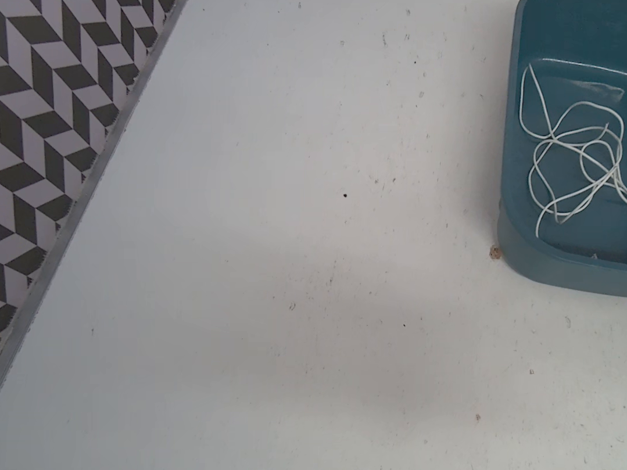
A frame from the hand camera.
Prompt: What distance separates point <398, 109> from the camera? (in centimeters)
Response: That's 37.2 cm.

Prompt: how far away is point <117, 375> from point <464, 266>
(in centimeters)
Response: My estimate is 26.0 cm.

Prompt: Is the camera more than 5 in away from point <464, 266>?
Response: Yes

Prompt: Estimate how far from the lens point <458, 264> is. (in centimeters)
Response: Roughly 29.3 cm from the viewpoint.

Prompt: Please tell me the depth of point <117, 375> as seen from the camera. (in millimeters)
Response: Depth: 299 mm.

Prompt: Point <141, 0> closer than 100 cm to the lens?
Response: Yes

